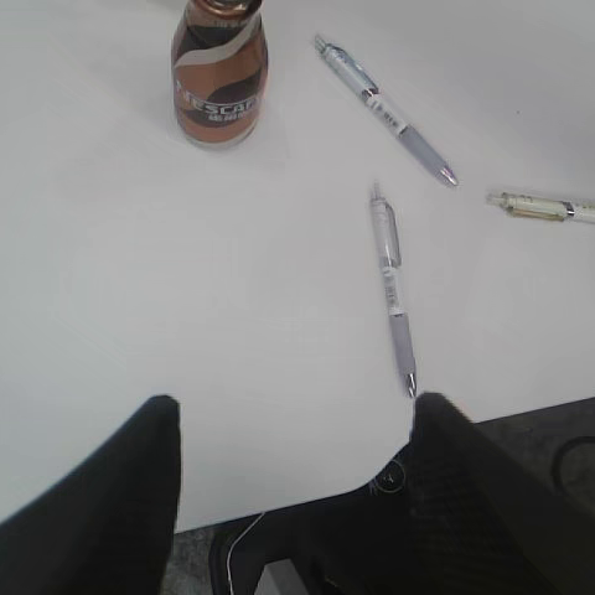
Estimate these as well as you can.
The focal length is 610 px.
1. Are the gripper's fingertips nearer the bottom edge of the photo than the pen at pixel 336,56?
Yes
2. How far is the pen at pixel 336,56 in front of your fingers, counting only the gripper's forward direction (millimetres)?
374 millimetres
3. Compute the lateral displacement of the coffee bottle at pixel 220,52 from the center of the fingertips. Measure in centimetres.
Left: 3.9 centimetres
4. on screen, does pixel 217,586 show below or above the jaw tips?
Below
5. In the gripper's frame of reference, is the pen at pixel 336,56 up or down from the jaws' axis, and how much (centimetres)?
Up: 6.3 centimetres
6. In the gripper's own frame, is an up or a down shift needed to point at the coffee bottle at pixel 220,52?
Up
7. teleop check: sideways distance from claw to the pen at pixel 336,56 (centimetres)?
Right: 3.2 centimetres
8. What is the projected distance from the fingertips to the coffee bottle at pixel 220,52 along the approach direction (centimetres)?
24.1 centimetres
